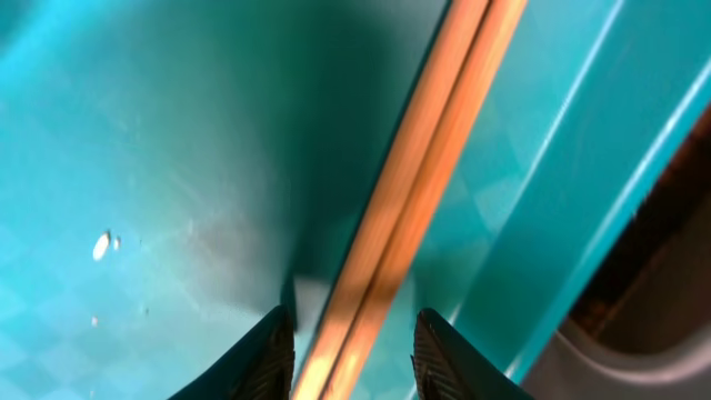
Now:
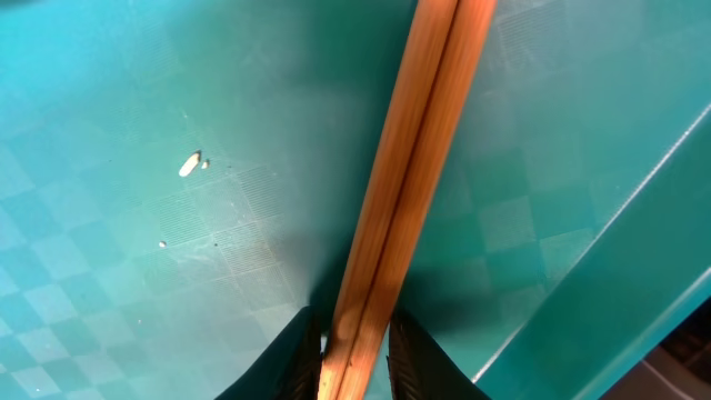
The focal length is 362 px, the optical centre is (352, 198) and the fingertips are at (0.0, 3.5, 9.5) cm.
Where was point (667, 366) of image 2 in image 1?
[576, 335]
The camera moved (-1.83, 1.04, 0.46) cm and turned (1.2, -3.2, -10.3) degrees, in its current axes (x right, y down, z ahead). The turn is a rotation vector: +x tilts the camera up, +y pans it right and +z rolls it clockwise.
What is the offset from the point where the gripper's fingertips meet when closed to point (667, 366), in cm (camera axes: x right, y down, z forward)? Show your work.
In image 1: (576, 335)
Lens distortion: small
Corrected for the turn = (576, 335) rotated by (-1.2, 3.2, 10.3) degrees = (577, 390)
Disparity in x = 577 - 667 = -90 px
Pixels from centre = 577 - 352 = 225 px
Depth = (focal length * move right - pixels from centre * move ahead) / disparity = (362 * (-1.83) - 225 * 0.46) / (-90) = (-662.46 - 103.5) / (-90) = -765.96 / (-90) = 8.5 cm
Right of the camera = (x - centre x) * depth / focal length = (667 - 352) * 8.5 / 362 = 7.4 cm
Down from the camera = (y - centre y) * depth / focal length = (366 - 198) * 8.5 / 362 = 3.9 cm
From the fingertips = (right, down, depth) - fingertips = (7.4, 3.9, 8.5) - (0.0, 3.5, 9.5) = (7.4, 0.4, -1.0) cm
Between the fingers? no
